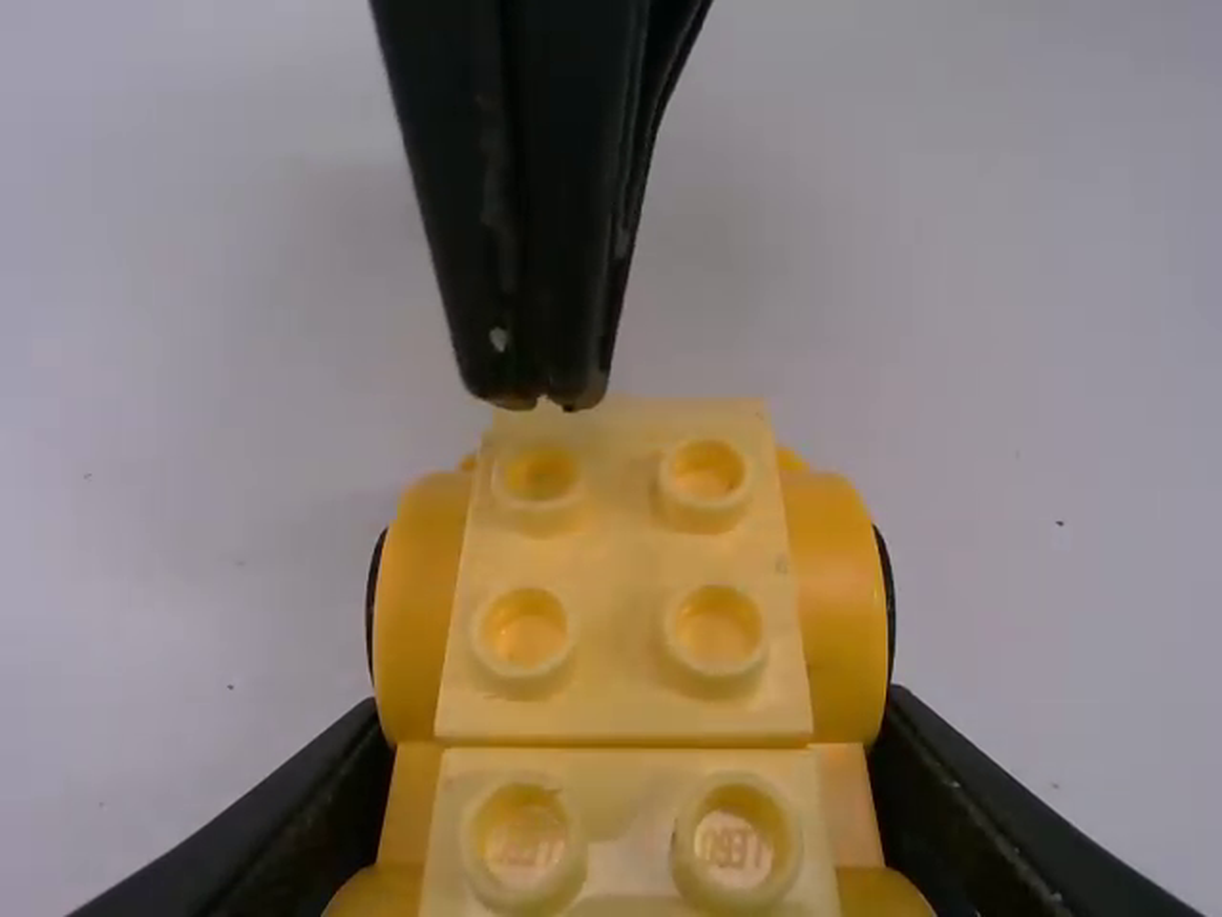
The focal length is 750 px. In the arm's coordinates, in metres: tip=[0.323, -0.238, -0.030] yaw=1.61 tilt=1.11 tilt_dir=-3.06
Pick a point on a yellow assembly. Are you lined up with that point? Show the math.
Yellow assembly: at (611, 575)
Going straight down, the gripper lands at: (631, 736)
Error right in the picture ≈ 0.001 m
Error up in the picture ≈ 0.005 m
Picture right, in the arm's axes = (cos(yaw), sin(yaw)) = (cos(1.61), sin(1.61)) = (-0.039, 0.999)
Picture up, in the arm's axes = (-sin(yaw), cos(yaw)) = (-0.999, -0.039)
Move = error right · picture right + error up · picture up = 0.001 · (-0.039, 0.999) + 0.005 · (-0.999, -0.039) = (-0.005, 0.001) m
Goal = tip + move = (0.323, -0.238) + (-0.005, 0.001) = (0.318, -0.237) m
Distance to move = √((-0.005)² + 0.001²) = 0.005 m
Lined up (within 0.02 m)? 0.005 < 0.02, so yes
